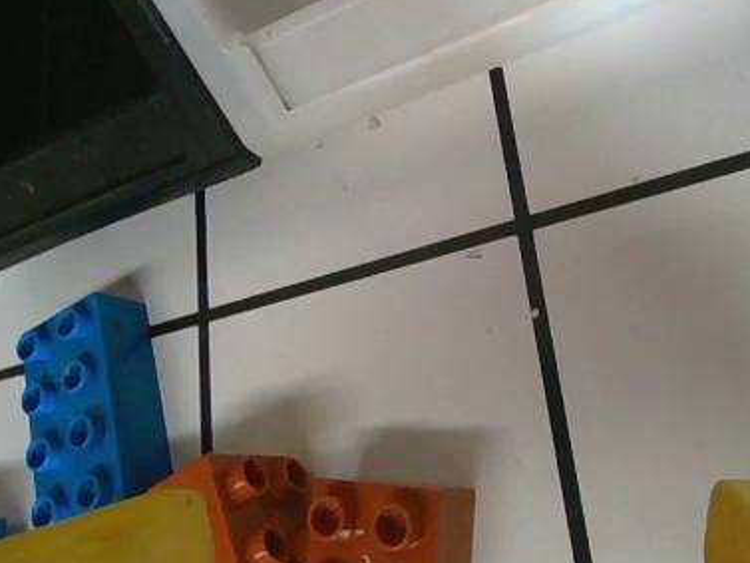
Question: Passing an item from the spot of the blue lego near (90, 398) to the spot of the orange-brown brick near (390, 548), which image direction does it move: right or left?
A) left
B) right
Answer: B

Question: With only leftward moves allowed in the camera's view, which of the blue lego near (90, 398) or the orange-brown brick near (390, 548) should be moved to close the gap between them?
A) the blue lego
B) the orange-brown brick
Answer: B

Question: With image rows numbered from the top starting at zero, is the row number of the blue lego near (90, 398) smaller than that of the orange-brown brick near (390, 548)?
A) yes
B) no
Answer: A

